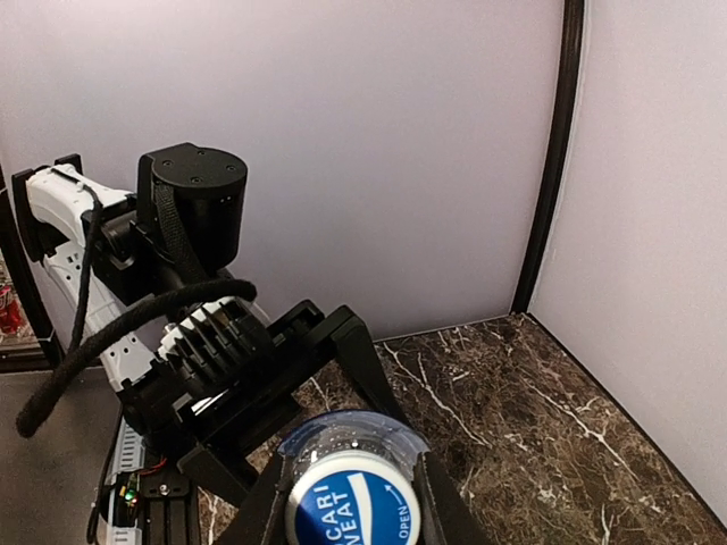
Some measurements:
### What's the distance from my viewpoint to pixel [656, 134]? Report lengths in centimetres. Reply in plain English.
Pixel [656, 134] lies at roughly 47.4 centimetres from the camera.

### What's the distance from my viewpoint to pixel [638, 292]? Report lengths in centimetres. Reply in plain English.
Pixel [638, 292] lies at roughly 55.3 centimetres from the camera.

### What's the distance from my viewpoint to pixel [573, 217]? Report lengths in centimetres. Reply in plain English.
Pixel [573, 217] lies at roughly 69.5 centimetres from the camera.

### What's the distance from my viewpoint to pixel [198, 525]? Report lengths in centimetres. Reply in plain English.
Pixel [198, 525] lies at roughly 39.4 centimetres from the camera.

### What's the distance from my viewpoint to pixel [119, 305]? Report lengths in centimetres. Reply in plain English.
Pixel [119, 305] lies at roughly 42.5 centimetres from the camera.

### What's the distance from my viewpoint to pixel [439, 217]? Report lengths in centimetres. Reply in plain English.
Pixel [439, 217] lies at roughly 70.5 centimetres from the camera.

